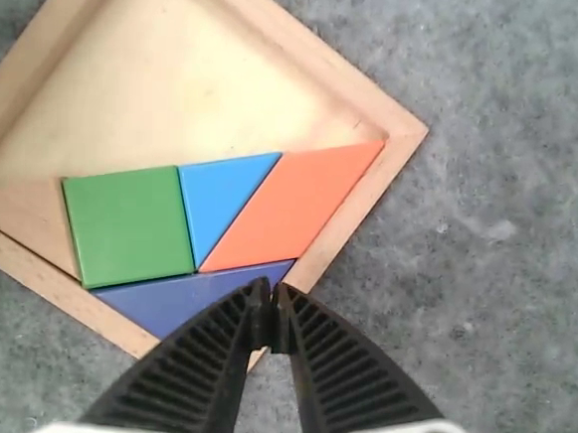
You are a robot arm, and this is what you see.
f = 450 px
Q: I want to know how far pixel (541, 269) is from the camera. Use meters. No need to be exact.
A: 0.17 meters
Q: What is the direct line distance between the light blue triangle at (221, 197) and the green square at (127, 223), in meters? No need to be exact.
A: 0.03 meters
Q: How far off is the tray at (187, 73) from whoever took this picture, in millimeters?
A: 155 millimeters
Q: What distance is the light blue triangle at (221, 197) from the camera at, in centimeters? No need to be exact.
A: 15 centimeters
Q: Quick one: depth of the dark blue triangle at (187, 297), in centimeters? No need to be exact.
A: 15 centimeters
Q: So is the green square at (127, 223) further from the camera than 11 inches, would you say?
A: No
